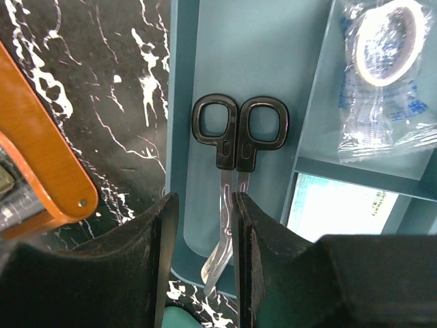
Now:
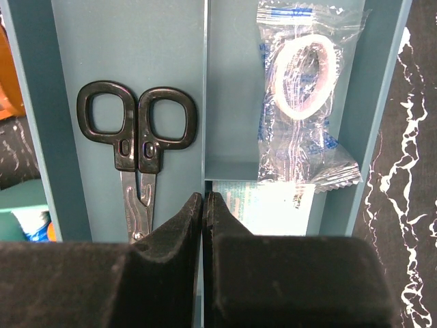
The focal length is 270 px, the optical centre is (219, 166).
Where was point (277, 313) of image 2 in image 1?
on the gripper
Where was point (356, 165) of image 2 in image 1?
out of view
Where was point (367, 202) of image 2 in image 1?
out of view
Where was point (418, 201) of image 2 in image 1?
out of view
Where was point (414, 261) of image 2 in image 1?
out of view
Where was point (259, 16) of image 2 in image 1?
out of view
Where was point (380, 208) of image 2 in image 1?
out of view
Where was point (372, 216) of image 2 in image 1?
out of view
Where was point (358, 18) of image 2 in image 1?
out of view
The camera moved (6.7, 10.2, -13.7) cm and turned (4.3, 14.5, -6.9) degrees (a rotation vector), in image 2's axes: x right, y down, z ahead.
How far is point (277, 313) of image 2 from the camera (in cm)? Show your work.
Match in image 1: it moves with the camera, so can't triangulate
Depth by eye ~ 2.8 cm
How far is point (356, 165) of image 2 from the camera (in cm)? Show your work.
Match in image 1: out of view, so can't triangulate
Depth by eye ~ 13.4 cm
